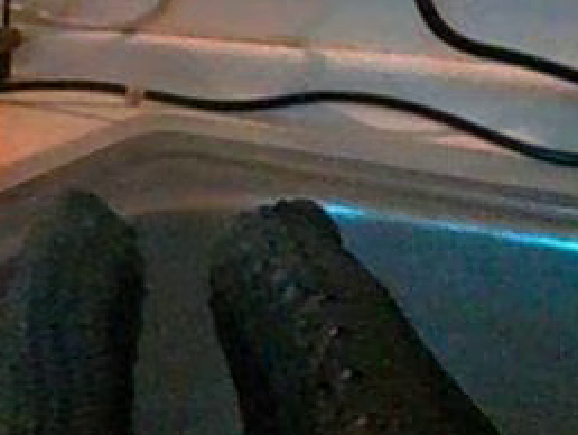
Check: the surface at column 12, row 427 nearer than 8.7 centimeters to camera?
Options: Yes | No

Yes

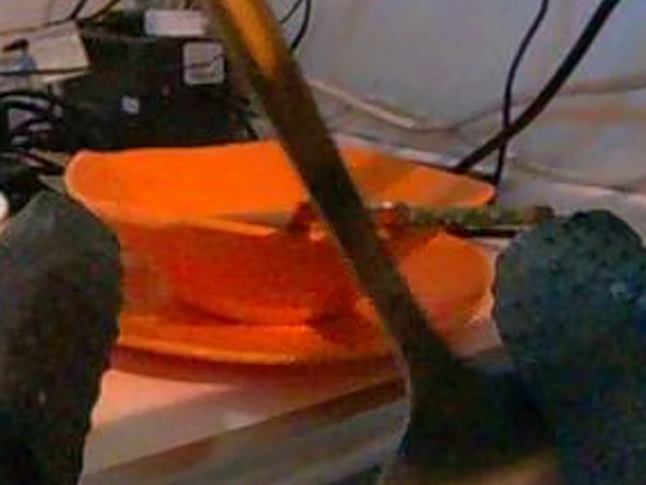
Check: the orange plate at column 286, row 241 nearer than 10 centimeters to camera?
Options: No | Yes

No

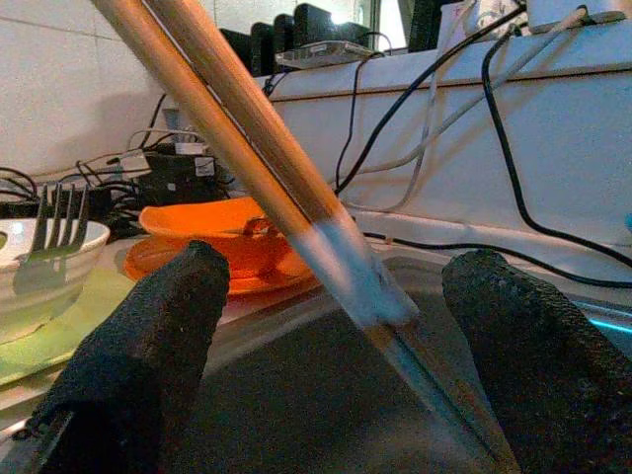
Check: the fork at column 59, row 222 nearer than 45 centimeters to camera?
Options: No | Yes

Yes

